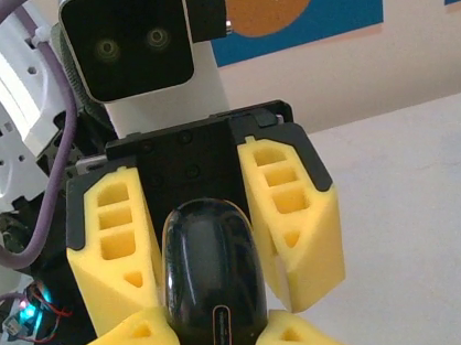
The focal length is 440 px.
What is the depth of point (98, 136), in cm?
29.8
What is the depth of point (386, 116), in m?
0.702
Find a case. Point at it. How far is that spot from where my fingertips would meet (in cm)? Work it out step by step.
Where the fingertips would meet: at (222, 337), depth ≈ 9.4 cm
Case: at (210, 271), depth ≈ 8.0 cm
Forward = object depth - fingertip depth = 8.0 - 9.4 = -1.4 cm
Right of the fingertips ≈ -0.2 cm
Down from the fingertips ≈ -1.7 cm
Straight-line distance = √(forward² + right² + down²) = √((-1.4)² + (-0.2)² + (-1.7)²) = 2.2 cm
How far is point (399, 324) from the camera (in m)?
0.370
